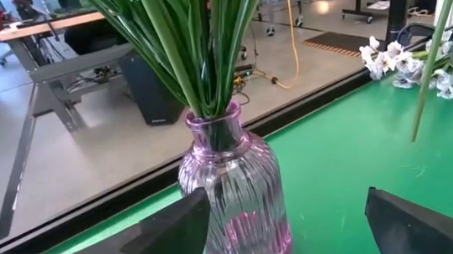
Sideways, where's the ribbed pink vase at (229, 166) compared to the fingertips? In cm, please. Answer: 3.0cm to the left
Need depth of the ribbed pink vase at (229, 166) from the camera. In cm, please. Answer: 14.4cm
